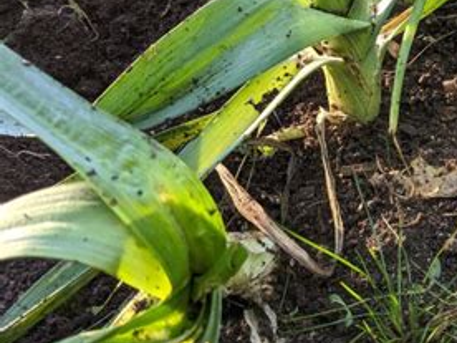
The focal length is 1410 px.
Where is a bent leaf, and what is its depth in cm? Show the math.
Position in the image: (221, 50)
Edges: (101, 106), (363, 24)
Span in pixels = sqrt((363 - 101)^2 + (106 - 24)^2) = 275 px
Physical span: about 15.6 cm
Distance from the camera = focal length * physical span / span in pixels = 1410 * 15.6 / 275 = 80.0 cm
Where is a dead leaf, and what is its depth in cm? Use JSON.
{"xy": [444, 181], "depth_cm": 91.2}
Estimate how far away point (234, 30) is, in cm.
80.8
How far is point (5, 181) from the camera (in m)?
0.998
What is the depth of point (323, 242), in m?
0.898
